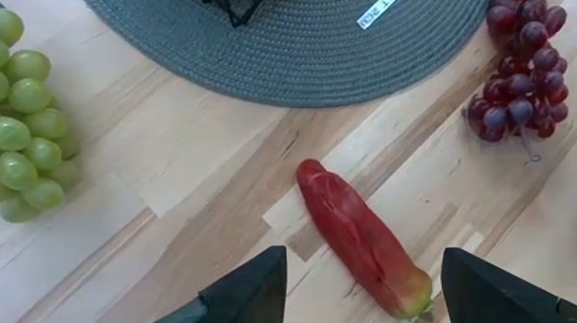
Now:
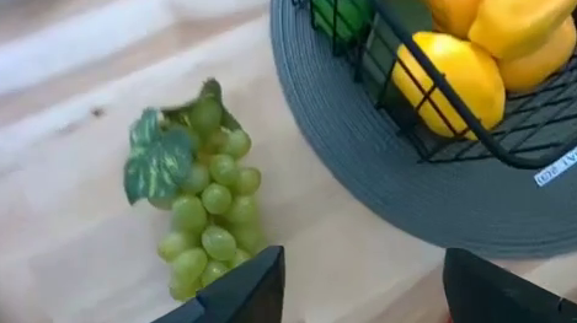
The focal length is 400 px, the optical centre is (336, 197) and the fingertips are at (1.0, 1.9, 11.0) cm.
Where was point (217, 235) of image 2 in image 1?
[1, 123]
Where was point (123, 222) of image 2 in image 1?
out of view
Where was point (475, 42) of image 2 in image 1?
out of view
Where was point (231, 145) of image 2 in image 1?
out of view
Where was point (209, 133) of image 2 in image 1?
out of view
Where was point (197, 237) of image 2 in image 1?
out of view
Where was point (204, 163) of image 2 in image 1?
out of view
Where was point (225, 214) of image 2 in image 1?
[6, 101]
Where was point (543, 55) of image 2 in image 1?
out of view
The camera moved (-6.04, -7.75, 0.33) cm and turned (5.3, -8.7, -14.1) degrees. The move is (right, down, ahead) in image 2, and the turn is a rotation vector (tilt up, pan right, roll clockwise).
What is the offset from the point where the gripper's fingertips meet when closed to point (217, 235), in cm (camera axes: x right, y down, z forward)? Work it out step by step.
Same point in image 1: (1, 123)
Lens distortion: small
With the camera's turn undone = (1, 123) rotated by (-5.3, 8.7, 14.1) degrees = (118, 103)
Disparity in y = 103 - 235 = -132 px
Pixels from centre = 103 - 197 = -94 px
Depth = (focal length · move down - pixels from centre · move ahead) / disparity = (400 · (-7.75) - (-94) · 0.33) / (-132) = (-3100 - (-31.02)) / (-132) = -3068.98 / (-132) = 23.2 cm
Right of the camera = (x - centre x) · depth / focal length = (217 - 336) · 23.2 / 400 = -6.9 cm
Down from the camera = (y - centre y) · depth / focal length = (235 - 197) · 23.2 / 400 = 2.2 cm
Offset = (right, down, depth) - fingertips = (-6.9, 2.2, 23.2) - (1.0, 1.9, 11.0) = (-7.9, 0.3, 12.2) cm
Between the fingers? no
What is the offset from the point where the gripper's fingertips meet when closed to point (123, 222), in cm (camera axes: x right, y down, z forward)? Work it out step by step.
Same point in image 1: out of view, so can't triangulate
Depth ≈ 26.5 cm
Right of the camera = (x - centre x) · depth / focal length = (123 - 336) · 26.5 / 400 = -14.1 cm
Down from the camera = (y - centre y) · depth / focal length = (222 - 197) · 26.5 / 400 = 1.7 cm
Offset = (right, down, depth) - fingertips = (-14.1, 1.7, 26.5) - (1.0, 1.9, 11.0) = (-15.1, -0.2, 15.5) cm
Between the fingers? no
